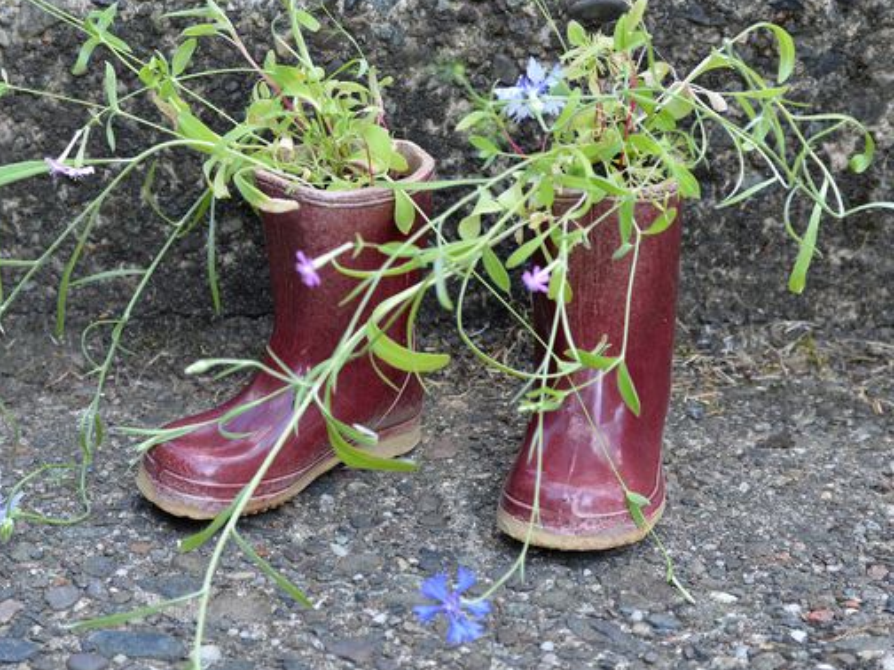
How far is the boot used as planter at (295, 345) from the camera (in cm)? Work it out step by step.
Endpoints: (406, 141), (252, 514)
Real size ≈ 20.1 cm
Apparent size = √((406 - 252)² + (514 - 141)²) = 404 px
Focal length ≈ 3690 px
Distance = focal length × real size / apparent size = 3690 × 20.1 / 404 = 183.6 cm
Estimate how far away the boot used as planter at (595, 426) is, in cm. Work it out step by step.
Endpoints: (599, 203), (578, 553)
Real size ≈ 17.3 cm
Apparent size = √((599 - 578)² + (553 - 203)²) = 351 px
Distance = focal length × real size / apparent size = 3690 × 17.3 / 351 = 181.9 cm
